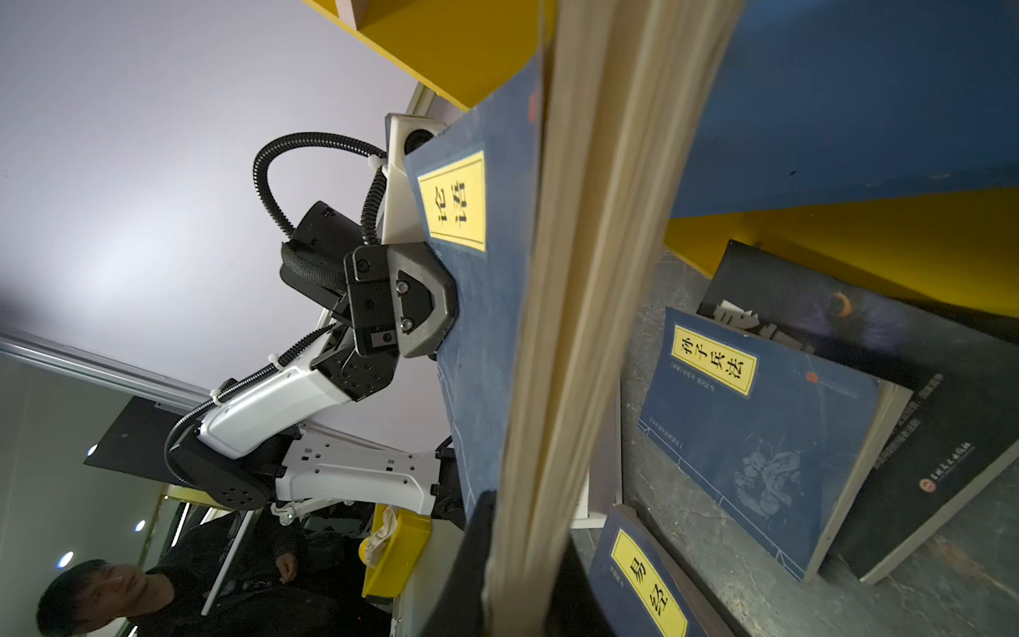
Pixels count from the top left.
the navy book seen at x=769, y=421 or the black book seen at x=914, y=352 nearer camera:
black book
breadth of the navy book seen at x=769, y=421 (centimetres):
13
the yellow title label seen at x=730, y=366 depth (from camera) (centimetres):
30
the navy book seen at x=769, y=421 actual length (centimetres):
19
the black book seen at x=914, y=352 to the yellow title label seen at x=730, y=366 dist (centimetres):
11
